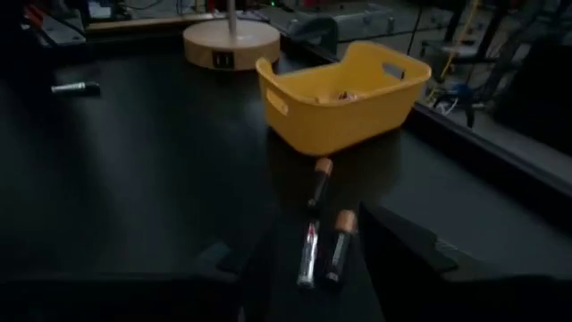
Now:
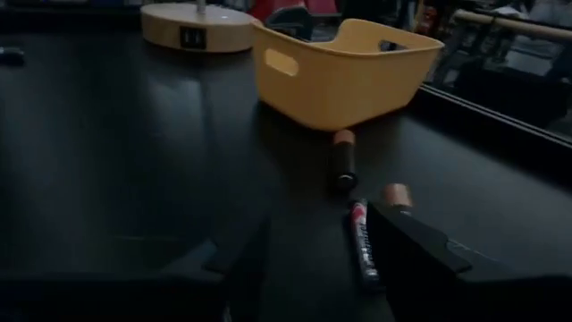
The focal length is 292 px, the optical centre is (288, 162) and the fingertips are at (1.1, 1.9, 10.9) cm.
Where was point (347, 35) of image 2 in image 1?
[351, 59]
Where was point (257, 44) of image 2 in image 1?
[261, 82]
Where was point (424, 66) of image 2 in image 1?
[411, 95]
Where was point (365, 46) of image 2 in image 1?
[368, 70]
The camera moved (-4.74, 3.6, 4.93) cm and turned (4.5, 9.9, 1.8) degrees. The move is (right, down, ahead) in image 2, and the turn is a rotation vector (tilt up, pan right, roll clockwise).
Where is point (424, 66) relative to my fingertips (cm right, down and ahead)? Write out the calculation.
Match in image 1: (411, 95)
Lens distortion: small
Without the rotation = (411, 95) rotated by (-4.5, -9.9, -1.8) degrees = (352, 119)
Disparity in x = 352 - 424 = -72 px
Pixels from centre = 352 - 288 = 64 px
Depth = (focal length * move right - pixels from centre * move ahead) / disparity = (292 * (-4.74) - 64 * 4.93) / (-72) = (-1384.08 - 315.52) / (-72) = -1699.6 / (-72) = 23.6 cm
Right of the camera = (x - centre x) * depth / focal length = (424 - 288) * 23.6 / 292 = 11.0 cm
Down from the camera = (y - centre y) * depth / focal length = (66 - 162) * 23.6 / 292 = -7.8 cm
Offset = (right, down, depth) - fingertips = (11.0, -7.8, 23.6) - (1.1, 1.9, 10.9) = (9.9, -9.7, 12.7) cm
Between the fingers? no
